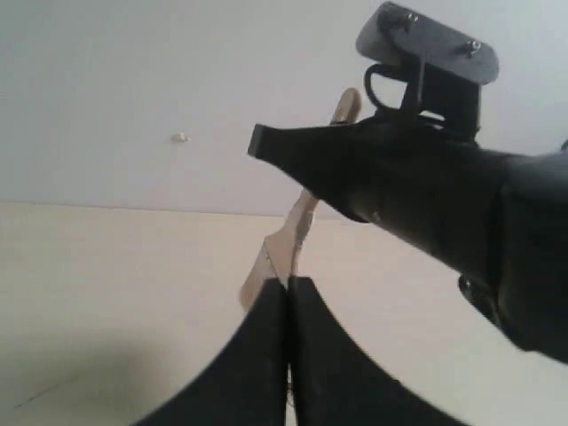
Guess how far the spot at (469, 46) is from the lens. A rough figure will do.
Depth: 25 centimeters.
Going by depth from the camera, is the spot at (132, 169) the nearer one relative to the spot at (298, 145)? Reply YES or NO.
NO
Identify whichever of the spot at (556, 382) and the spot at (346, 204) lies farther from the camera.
It's the spot at (556, 382).
